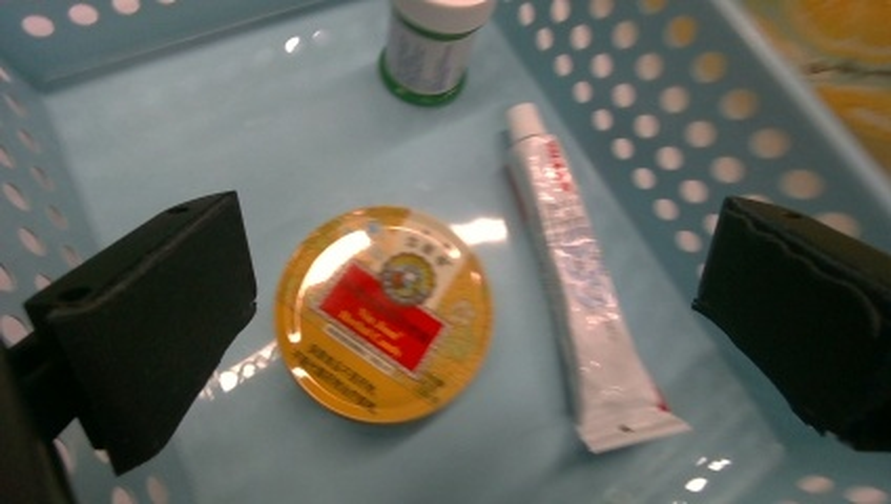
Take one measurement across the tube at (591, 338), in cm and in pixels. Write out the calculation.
Physical size ~ 11.3 cm
Endpoints: (509, 158), (639, 442)
Size in the image = sqrt((639 - 509)**2 + (442 - 158)**2) = 312 px
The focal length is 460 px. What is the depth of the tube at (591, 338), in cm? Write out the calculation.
Depth = focal length * physical size / size in the image = 460 * 11.3 / 312 = 16.7 cm
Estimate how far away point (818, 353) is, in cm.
6.3
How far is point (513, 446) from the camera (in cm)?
16.2
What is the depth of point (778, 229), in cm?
7.0
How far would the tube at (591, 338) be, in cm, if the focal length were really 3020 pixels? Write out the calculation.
Depth = focal length * physical size / size in the image = 3020 * 11.3 / 312 = 109.4 cm
